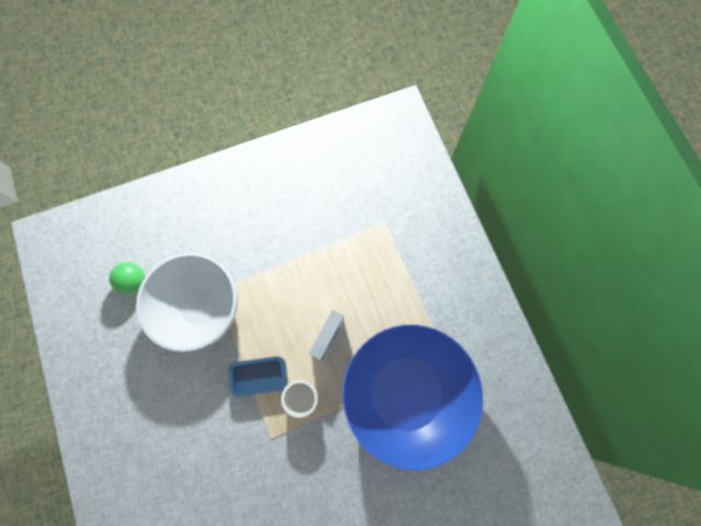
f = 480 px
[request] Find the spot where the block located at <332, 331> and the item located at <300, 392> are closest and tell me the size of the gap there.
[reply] 0.04 m.
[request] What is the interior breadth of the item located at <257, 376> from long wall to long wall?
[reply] 0.04 m.
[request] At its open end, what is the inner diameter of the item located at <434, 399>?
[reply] 0.21 m.
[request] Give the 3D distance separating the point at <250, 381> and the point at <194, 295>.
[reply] 0.18 m.
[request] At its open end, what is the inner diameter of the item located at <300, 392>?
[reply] 0.05 m.
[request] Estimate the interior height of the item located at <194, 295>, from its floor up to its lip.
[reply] 0.07 m.
